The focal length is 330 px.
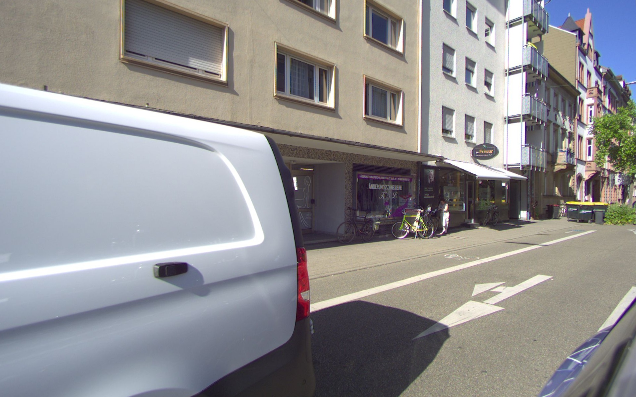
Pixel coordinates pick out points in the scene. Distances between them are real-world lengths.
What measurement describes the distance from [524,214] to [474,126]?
9.50 metres

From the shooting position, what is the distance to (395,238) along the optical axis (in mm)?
11677

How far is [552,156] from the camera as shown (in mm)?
25498

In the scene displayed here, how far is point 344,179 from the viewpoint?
1093 centimetres

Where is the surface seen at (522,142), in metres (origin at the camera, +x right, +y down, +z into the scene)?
(12.05, -2.91, 18.97)

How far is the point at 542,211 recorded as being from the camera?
24154 millimetres

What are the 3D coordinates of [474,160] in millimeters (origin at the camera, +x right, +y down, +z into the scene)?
(8282, -1716, 16940)

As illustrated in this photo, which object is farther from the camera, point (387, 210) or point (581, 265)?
point (387, 210)

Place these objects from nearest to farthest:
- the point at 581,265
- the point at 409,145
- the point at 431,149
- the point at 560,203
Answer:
the point at 581,265 → the point at 409,145 → the point at 431,149 → the point at 560,203

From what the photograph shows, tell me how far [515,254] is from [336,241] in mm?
5055

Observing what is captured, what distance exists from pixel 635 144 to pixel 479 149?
13.3 metres

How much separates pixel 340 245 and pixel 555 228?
1362 centimetres

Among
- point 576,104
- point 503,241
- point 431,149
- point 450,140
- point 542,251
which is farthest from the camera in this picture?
point 576,104

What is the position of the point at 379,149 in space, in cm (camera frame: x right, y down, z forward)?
(216, -143, 1075)

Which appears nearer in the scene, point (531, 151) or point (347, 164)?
point (347, 164)

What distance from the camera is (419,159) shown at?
13610 mm

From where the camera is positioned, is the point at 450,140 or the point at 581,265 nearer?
the point at 581,265

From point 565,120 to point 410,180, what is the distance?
889 inches

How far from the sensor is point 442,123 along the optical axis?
584 inches

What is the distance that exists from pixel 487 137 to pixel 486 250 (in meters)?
10.6

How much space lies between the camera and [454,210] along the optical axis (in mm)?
13943

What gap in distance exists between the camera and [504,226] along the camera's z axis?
55.4 ft

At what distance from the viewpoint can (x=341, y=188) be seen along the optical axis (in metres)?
11.0
